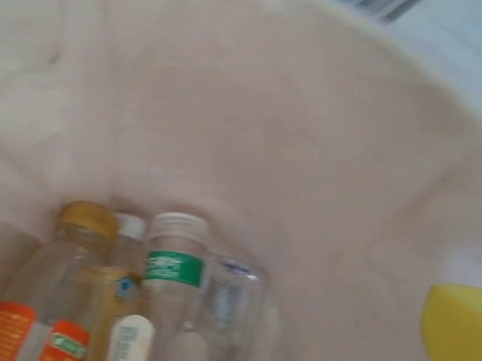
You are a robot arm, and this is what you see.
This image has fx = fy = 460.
Seen from my wrist camera, is the orange-label bottle at x=33, y=344 above or below my line, and how far? [cm]

down: 15 cm

Is the orange-label bottle at x=33, y=344 positioned to the left or right of the gripper in this frame?

left

How far from the camera would you say the orange-label bottle at x=33, y=344 is? [cm]

26 cm

